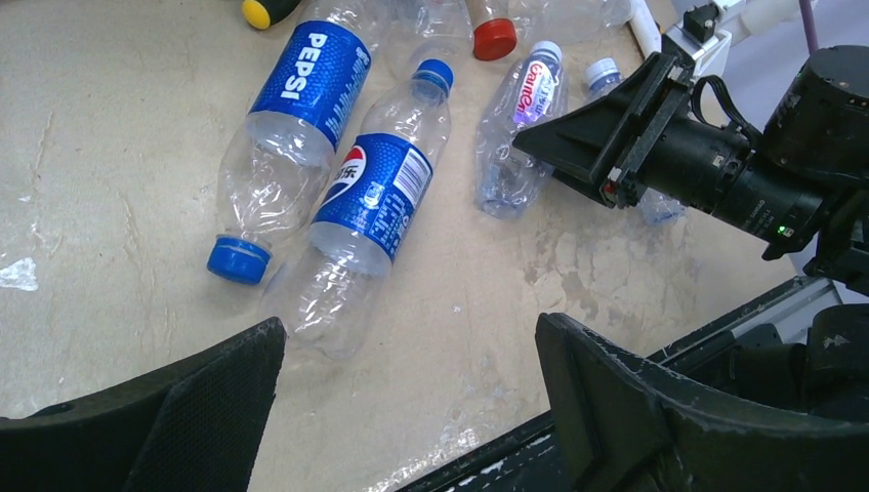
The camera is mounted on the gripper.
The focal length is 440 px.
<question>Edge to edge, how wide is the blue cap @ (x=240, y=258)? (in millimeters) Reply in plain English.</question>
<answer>Width-wise, the blue cap @ (x=240, y=258) comes in at 29 mm.</answer>
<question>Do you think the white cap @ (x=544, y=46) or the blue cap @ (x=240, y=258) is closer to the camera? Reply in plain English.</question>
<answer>Of the white cap @ (x=544, y=46) and the blue cap @ (x=240, y=258), the lower depth value goes to the blue cap.</answer>
